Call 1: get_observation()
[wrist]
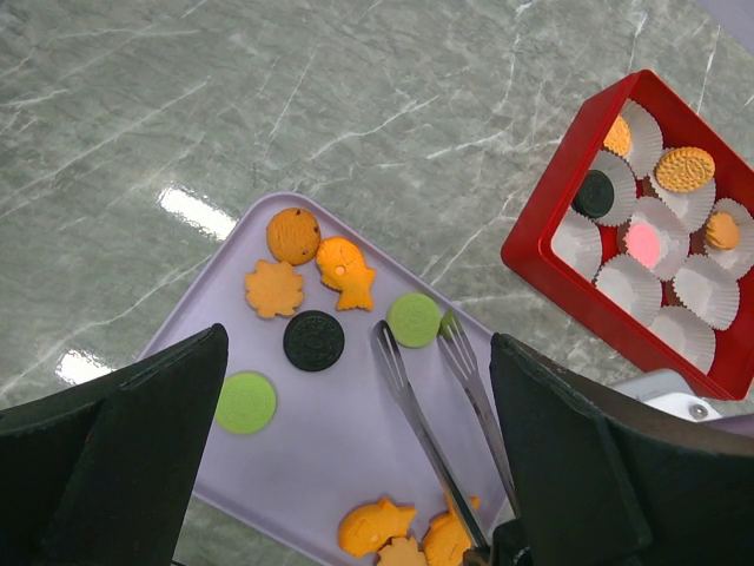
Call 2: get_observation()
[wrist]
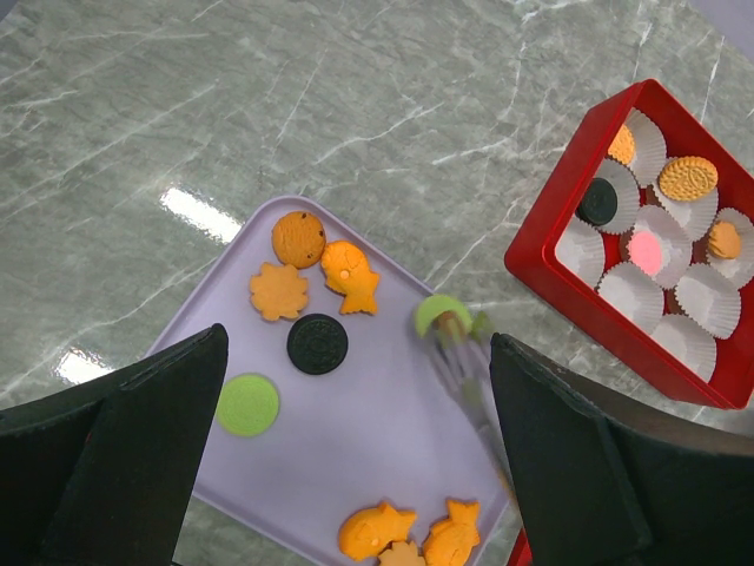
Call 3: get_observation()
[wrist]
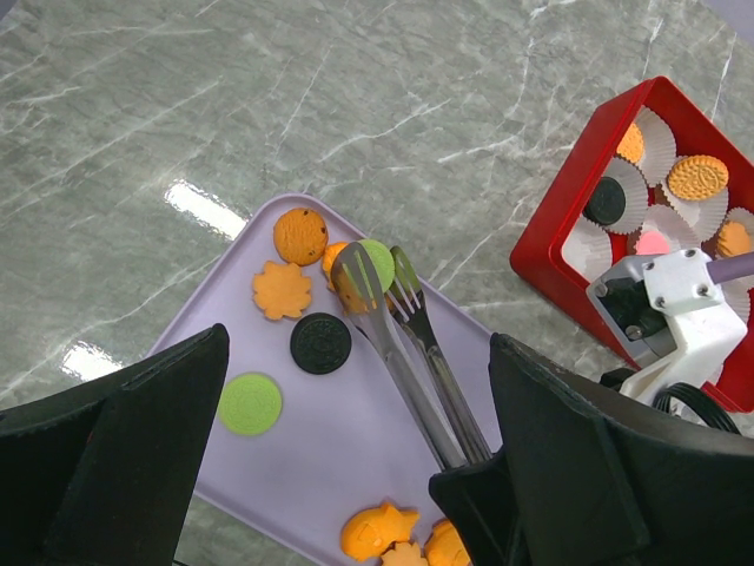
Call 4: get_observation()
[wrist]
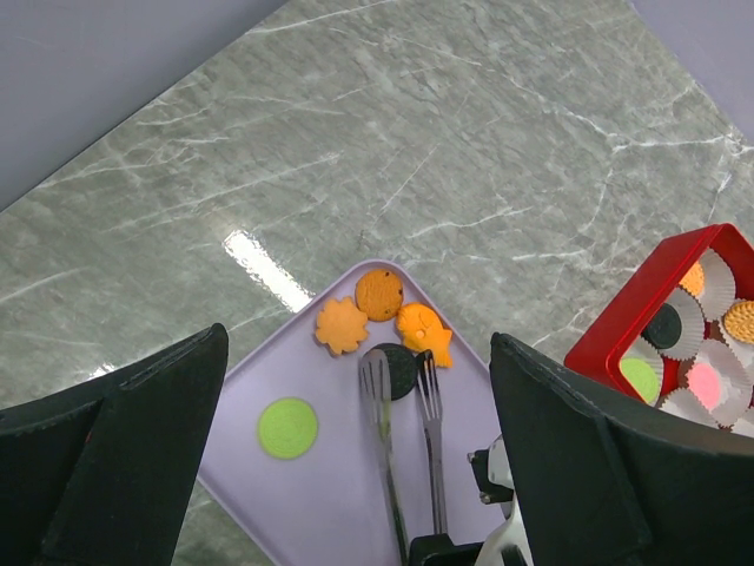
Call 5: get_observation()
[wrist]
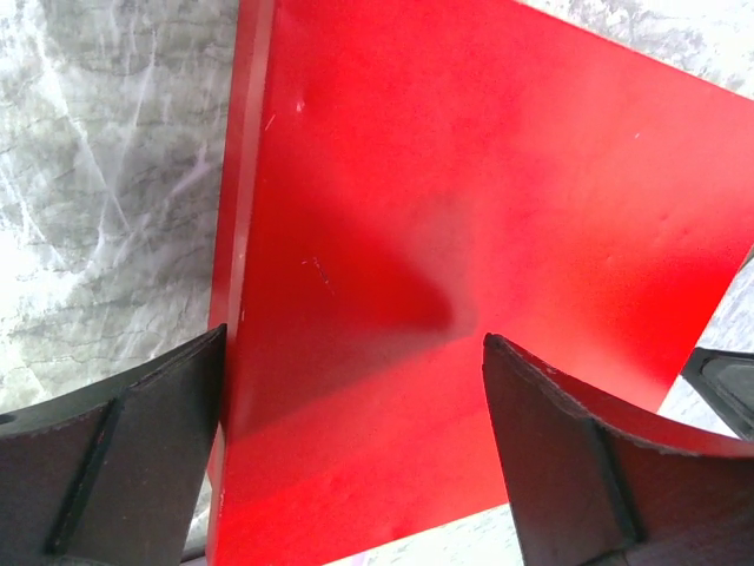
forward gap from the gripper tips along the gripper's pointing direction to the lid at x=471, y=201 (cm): 2.5
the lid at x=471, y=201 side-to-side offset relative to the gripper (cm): 3.4 right
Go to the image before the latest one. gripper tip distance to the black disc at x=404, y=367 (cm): 22.6
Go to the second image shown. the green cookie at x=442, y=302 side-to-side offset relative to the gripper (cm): 6.0 right
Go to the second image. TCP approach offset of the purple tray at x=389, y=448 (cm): 5.3
